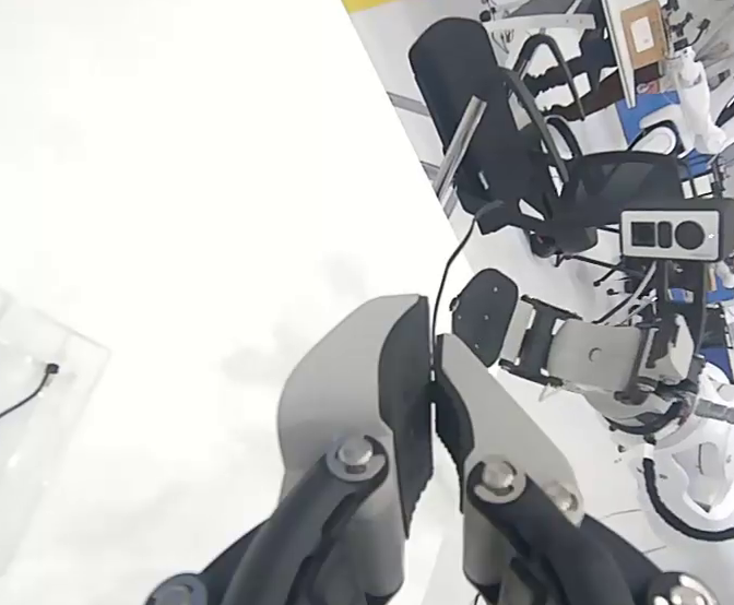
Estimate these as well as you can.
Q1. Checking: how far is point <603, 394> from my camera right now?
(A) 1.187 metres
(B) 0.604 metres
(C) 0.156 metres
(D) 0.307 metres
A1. D

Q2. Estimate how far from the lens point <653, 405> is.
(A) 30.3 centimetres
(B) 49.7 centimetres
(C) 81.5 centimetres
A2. A

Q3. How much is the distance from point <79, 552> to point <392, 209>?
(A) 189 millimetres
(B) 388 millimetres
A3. B

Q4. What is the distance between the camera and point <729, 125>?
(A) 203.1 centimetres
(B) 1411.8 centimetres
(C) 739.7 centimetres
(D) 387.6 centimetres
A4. A

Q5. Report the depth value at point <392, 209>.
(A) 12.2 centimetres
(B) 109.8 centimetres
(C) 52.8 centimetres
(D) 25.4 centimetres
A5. C

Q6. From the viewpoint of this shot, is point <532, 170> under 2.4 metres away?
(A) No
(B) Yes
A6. B

